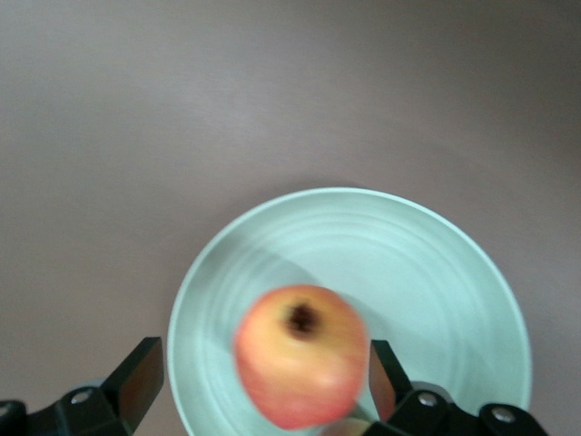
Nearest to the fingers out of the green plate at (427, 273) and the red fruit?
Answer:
It's the red fruit that's closer.
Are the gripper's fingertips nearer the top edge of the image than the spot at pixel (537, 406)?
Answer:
Yes.
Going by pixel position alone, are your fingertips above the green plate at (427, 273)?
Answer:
No.
